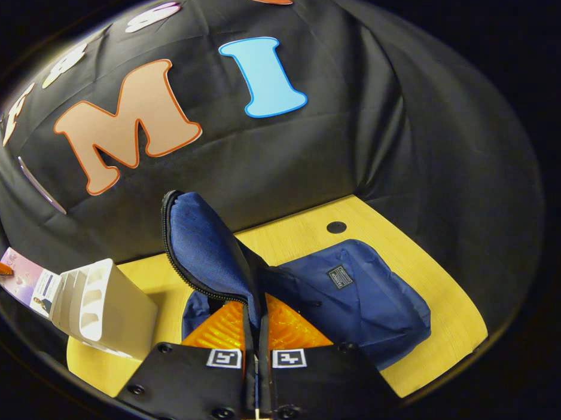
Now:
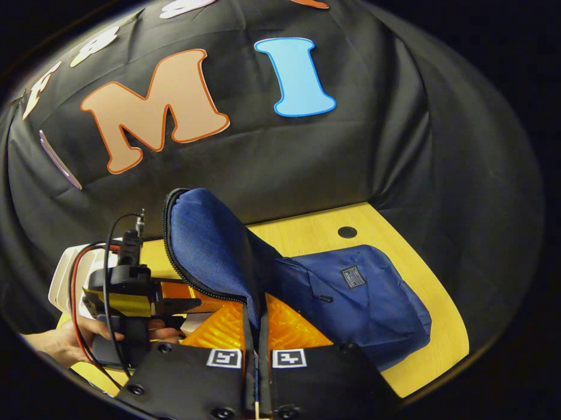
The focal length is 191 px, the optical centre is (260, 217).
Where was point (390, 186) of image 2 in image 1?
[374, 175]
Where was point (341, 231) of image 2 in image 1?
[330, 227]
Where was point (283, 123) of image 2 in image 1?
[256, 125]
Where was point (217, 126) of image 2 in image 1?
[190, 135]
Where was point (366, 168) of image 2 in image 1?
[346, 161]
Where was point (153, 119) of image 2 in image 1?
[125, 136]
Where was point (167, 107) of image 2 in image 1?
[138, 121]
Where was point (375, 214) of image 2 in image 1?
[363, 205]
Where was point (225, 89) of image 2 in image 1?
[193, 97]
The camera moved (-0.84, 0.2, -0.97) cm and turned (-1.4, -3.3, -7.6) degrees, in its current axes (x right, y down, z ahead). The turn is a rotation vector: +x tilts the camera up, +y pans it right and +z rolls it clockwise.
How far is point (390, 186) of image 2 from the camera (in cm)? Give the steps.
In image 1: (374, 175)
Lens distortion: too large to triangulate
Depth by eye ≈ 49.6 cm
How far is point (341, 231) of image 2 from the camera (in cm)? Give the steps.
In image 1: (330, 227)
Lens distortion: small
With the camera's turn undone = (330, 227) rotated by (1.4, 3.3, 7.6) degrees = (341, 233)
Shift in y = 233 − 231 = 2 px, too small to triangulate
Depth by eye ≈ 47.4 cm
